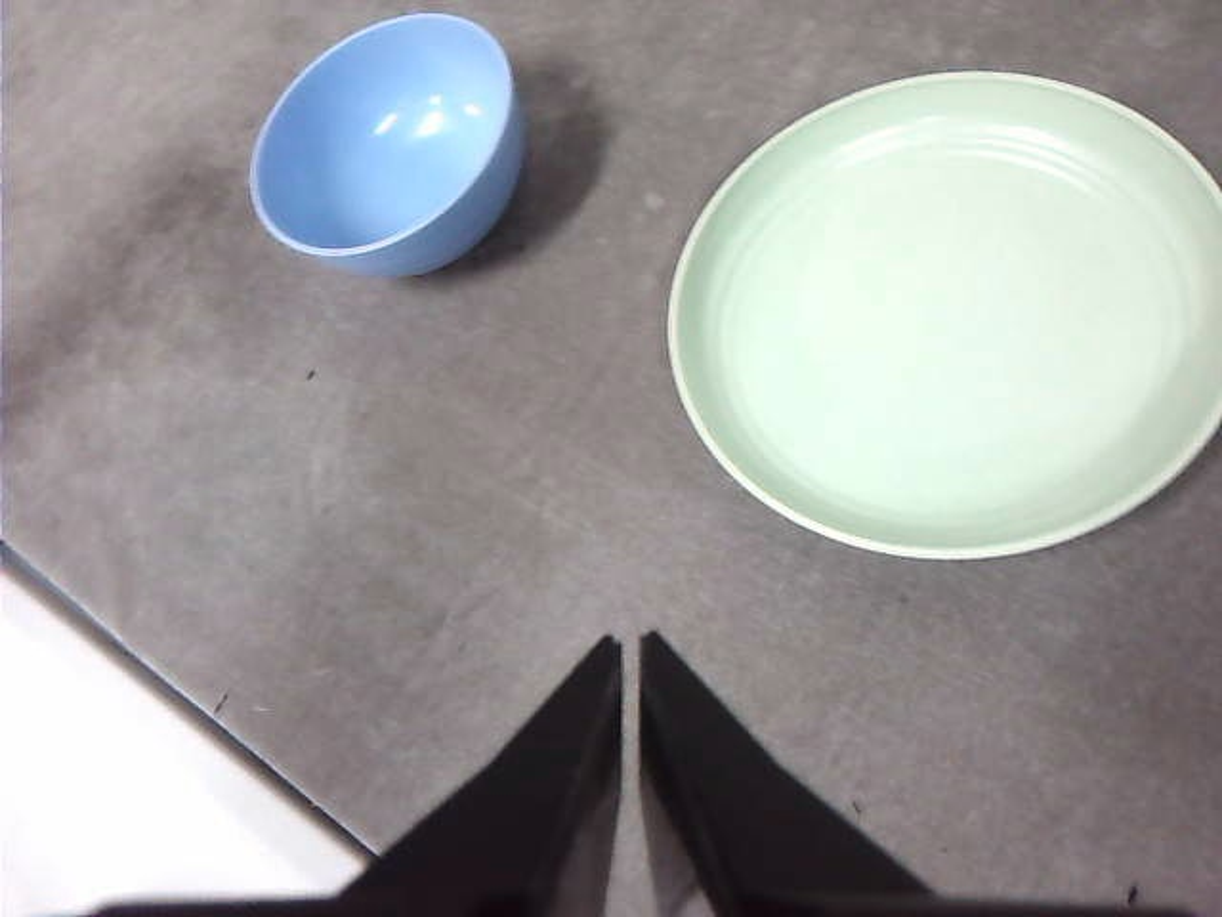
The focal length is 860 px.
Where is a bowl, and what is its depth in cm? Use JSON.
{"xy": [390, 140], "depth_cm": 44.8}
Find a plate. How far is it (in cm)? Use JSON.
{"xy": [949, 308], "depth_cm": 33.3}
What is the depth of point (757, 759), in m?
0.087
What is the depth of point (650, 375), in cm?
36.9
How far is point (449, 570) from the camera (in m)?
0.363
